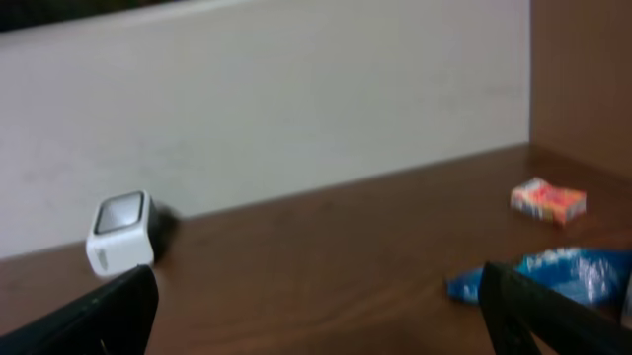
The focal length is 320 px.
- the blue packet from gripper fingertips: 33 cm
